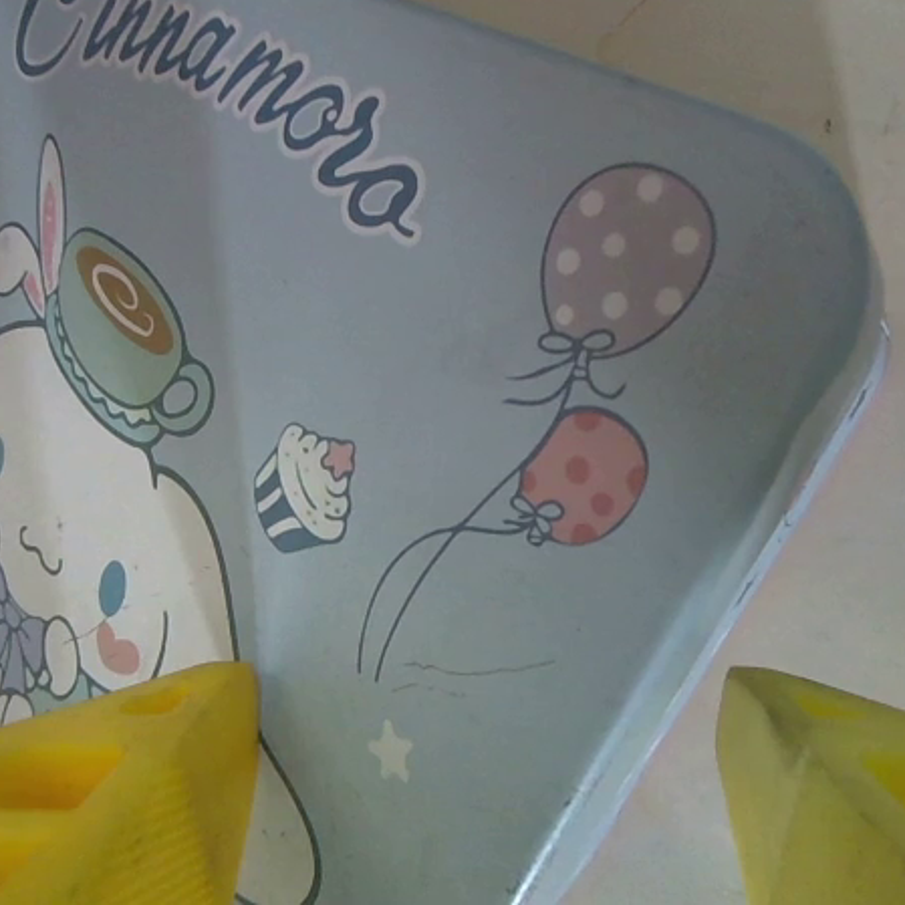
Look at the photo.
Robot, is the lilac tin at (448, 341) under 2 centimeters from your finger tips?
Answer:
Nope
